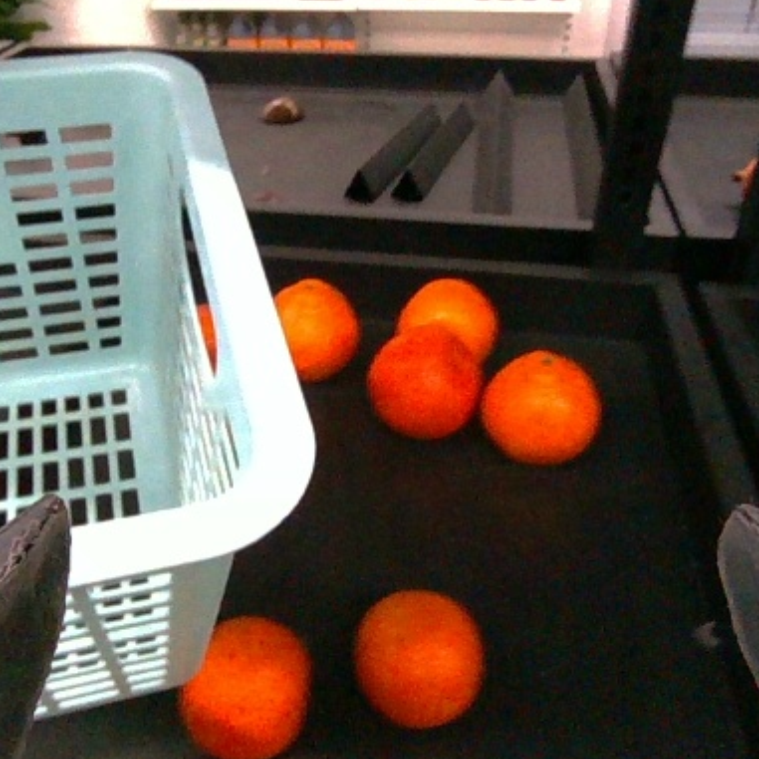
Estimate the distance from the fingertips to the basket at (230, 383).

roughly 160 millimetres

